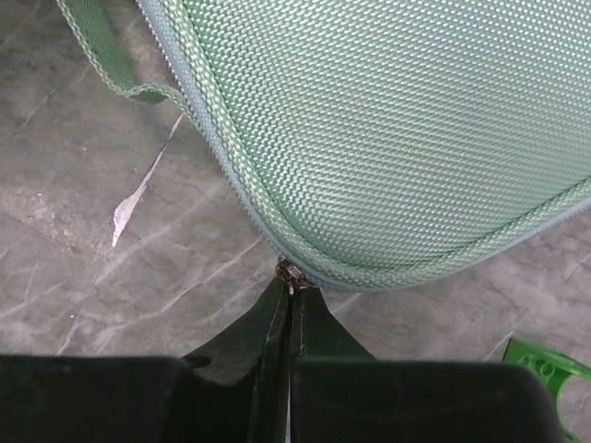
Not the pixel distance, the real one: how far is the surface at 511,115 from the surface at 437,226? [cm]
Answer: 3.4cm
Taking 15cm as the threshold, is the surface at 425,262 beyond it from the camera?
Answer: no
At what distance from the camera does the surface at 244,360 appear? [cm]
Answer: 7.5cm
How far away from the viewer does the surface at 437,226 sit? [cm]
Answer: 11.3cm
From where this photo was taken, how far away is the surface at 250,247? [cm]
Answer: 19.9cm
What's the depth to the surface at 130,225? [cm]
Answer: 18.9cm
